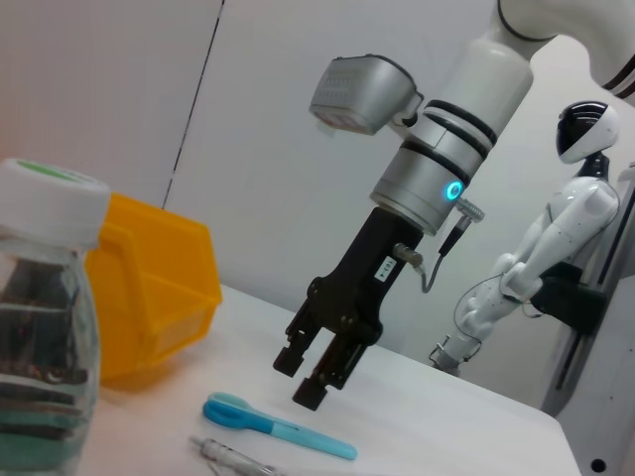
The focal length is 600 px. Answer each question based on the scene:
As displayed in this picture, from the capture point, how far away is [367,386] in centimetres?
63.4

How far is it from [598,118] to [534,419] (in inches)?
59.97

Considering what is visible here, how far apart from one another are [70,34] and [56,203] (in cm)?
62.9

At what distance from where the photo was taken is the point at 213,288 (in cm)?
54.9

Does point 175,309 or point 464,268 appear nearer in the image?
point 175,309

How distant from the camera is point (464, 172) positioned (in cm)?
50.0

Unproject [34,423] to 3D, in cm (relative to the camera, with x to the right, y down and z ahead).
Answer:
(-7.8, 5.2, 17.3)

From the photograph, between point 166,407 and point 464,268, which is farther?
point 464,268

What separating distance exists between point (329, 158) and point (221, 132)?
0.161 meters

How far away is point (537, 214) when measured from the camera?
236.2 cm

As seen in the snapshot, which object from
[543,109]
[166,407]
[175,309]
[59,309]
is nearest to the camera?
[59,309]

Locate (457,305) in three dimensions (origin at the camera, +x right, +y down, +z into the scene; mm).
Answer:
(489, 218, 2018)

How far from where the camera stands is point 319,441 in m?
0.461

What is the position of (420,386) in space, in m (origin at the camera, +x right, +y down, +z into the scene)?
(0.124, 0.166, 0.690)

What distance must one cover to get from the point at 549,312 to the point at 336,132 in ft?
4.324

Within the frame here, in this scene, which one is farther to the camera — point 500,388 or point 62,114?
point 500,388

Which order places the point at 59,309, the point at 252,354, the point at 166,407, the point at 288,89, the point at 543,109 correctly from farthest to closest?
the point at 543,109, the point at 288,89, the point at 252,354, the point at 166,407, the point at 59,309

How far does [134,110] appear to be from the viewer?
0.779 metres

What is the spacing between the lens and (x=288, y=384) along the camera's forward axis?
0.570 metres

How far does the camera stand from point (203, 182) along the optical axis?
2.900ft

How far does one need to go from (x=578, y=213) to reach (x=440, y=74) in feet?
3.783

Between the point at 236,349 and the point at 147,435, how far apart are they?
0.219 metres

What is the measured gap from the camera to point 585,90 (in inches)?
90.39
